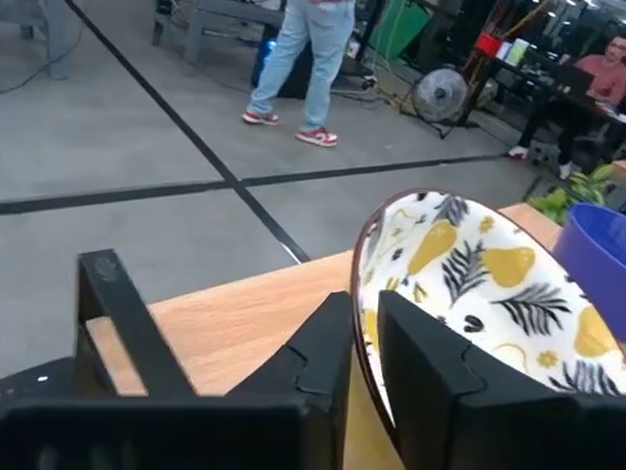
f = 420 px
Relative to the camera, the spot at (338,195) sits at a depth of 2.570 m.
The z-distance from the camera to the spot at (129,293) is 0.124 m.
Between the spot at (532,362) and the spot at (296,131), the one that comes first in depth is the spot at (532,362).
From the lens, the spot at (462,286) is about 0.171 m away.
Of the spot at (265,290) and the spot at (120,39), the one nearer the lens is the spot at (265,290).
